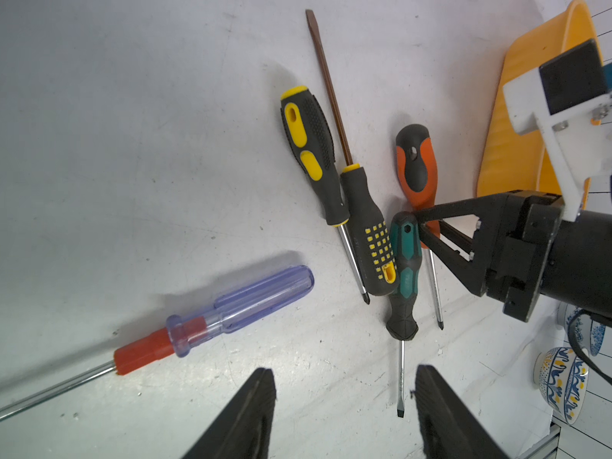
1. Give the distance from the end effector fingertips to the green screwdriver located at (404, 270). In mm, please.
126 mm
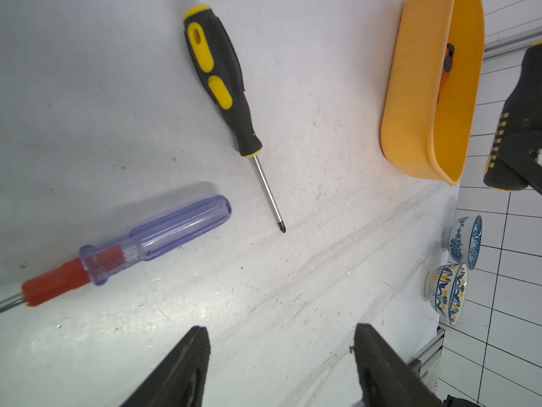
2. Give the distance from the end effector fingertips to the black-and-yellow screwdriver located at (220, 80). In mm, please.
129 mm
